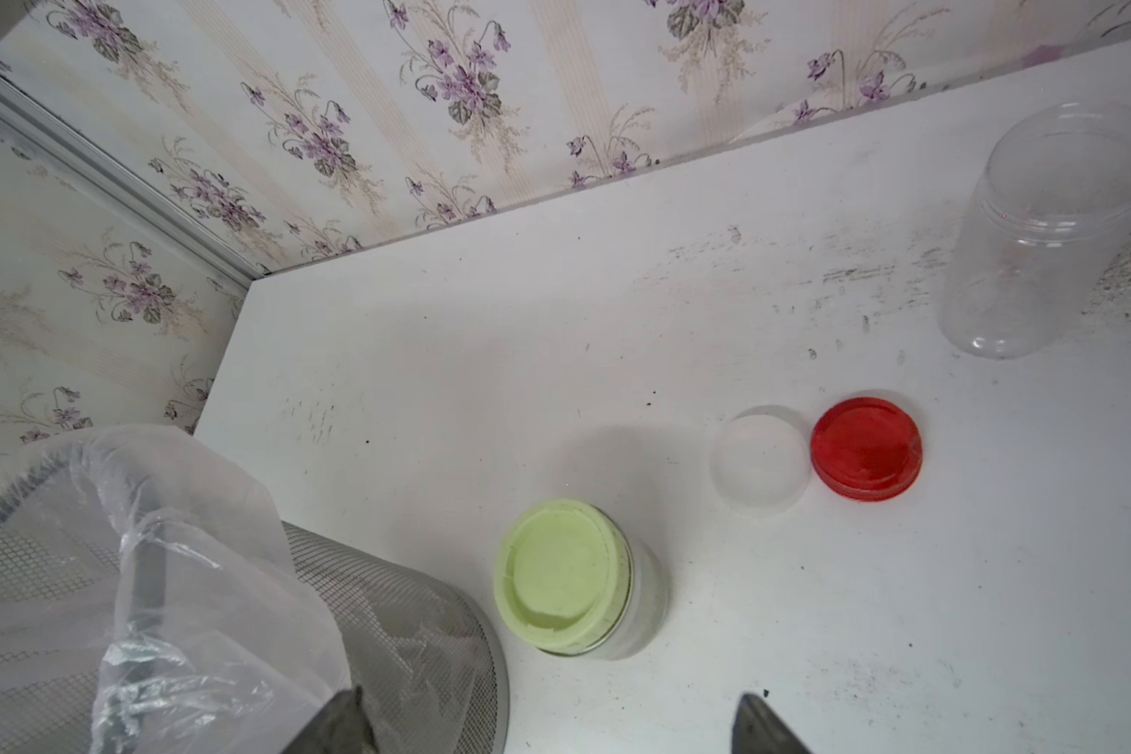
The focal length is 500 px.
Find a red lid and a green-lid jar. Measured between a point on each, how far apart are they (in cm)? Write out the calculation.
Red lid: pixel (867, 448), depth ≈ 32.1 cm
Green-lid jar: pixel (577, 577), depth ≈ 27.9 cm
Gap across the image ≈ 20.2 cm
Depth gap = 32.1 - 27.9 = 4.2 cm
Total distance = √(gap across the image² + depth gap²) = √(20.2² + 4.2²) = 20.6 cm
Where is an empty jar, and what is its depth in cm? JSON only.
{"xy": [1048, 229], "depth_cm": 23.2}
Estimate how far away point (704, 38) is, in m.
0.445
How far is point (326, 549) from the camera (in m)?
0.299
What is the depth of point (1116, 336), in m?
0.294
